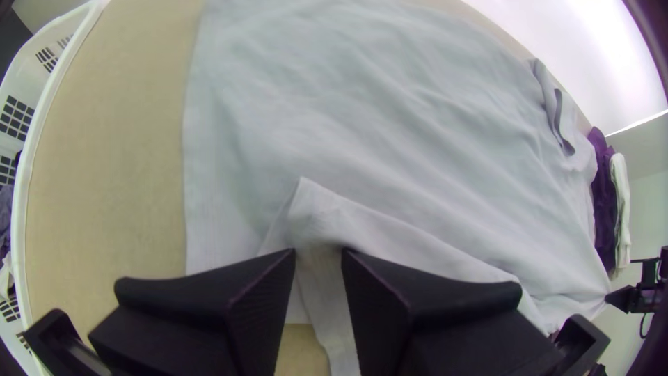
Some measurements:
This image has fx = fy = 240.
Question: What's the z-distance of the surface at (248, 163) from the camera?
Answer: 0.14 m

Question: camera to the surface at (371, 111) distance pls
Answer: 0.16 m

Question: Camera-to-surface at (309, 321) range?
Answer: 0.13 m

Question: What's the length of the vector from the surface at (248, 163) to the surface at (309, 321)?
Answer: 0.10 m

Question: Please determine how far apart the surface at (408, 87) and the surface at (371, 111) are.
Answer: 0.05 m

